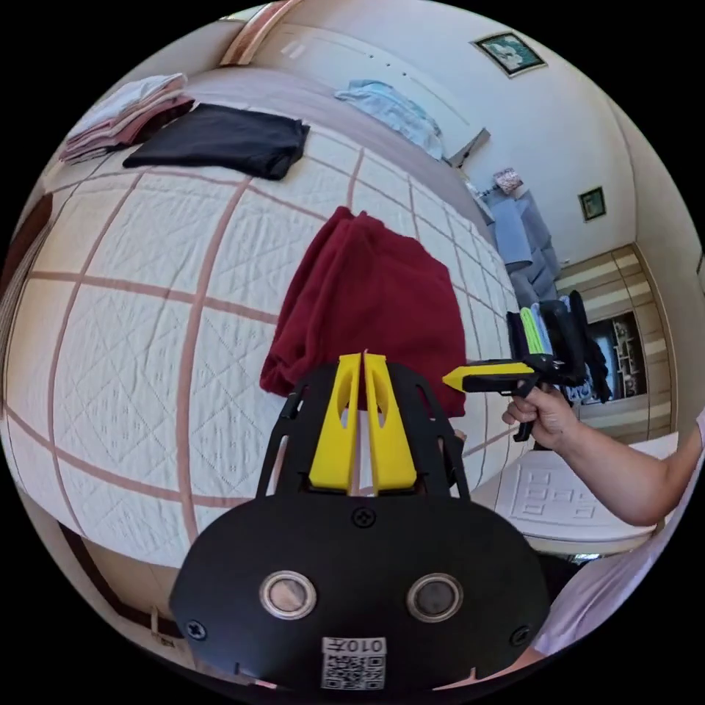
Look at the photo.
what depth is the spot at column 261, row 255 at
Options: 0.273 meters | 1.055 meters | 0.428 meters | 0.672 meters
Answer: 0.273 meters
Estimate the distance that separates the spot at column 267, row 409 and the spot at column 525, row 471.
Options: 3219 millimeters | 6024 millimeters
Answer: 3219 millimeters
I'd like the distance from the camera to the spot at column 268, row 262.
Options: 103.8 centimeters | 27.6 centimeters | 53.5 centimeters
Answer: 27.6 centimeters
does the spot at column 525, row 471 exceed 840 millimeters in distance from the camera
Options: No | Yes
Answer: Yes
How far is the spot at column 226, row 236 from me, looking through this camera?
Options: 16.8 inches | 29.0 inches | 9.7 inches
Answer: 9.7 inches
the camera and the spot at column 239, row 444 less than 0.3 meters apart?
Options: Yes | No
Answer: Yes
